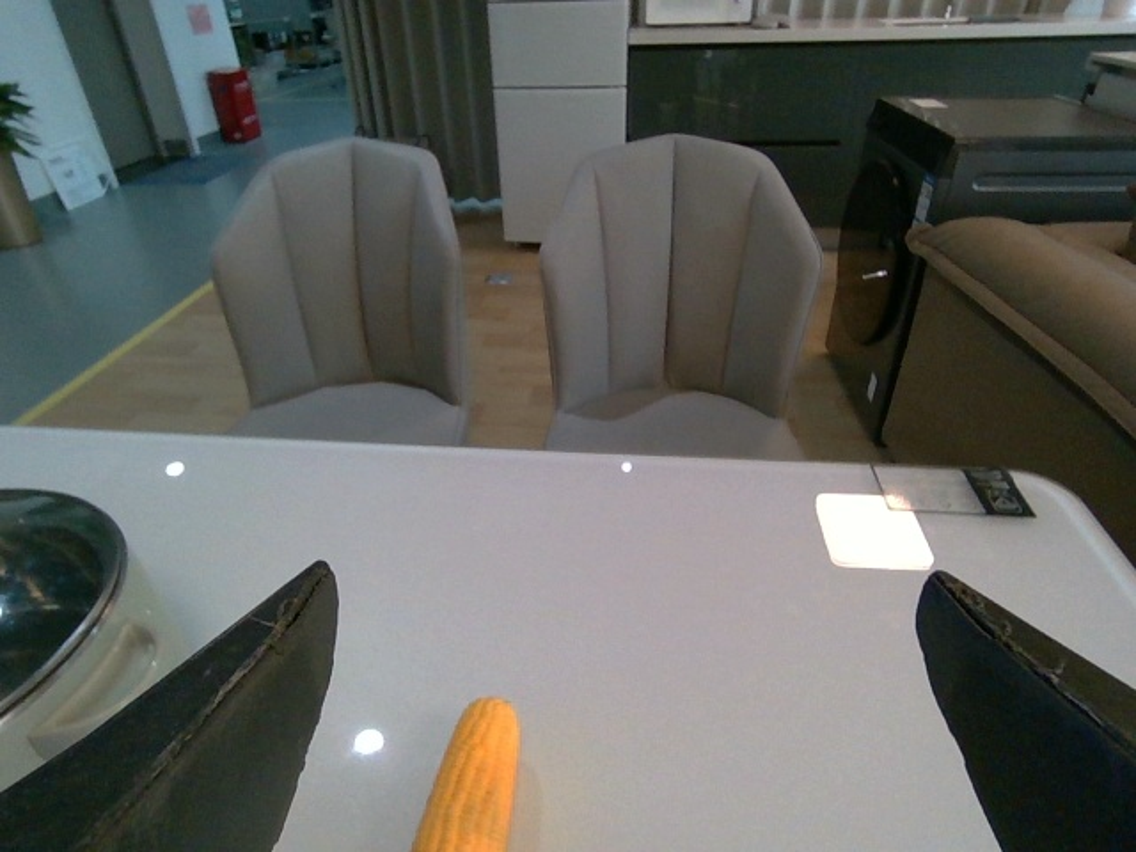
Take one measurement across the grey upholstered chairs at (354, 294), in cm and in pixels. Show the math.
Physical span ≈ 45.1 cm
Edge pixels: (220, 304), (463, 287)
Apparent span = √((463 − 220)² + (304 − 287)²) = 244 px
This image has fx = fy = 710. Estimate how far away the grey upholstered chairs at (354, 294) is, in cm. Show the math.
Distance from the camera = focal length × physical span / apparent span = 710 × 45.1 / 244 = 131.2 cm
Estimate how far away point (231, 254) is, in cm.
125.1
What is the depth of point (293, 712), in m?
0.086
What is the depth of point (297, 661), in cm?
8.5
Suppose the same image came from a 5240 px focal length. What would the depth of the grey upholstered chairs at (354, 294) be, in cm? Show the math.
Distance from the camera = focal length × physical span / apparent span = 5240 × 45.1 / 244 = 968.5 cm
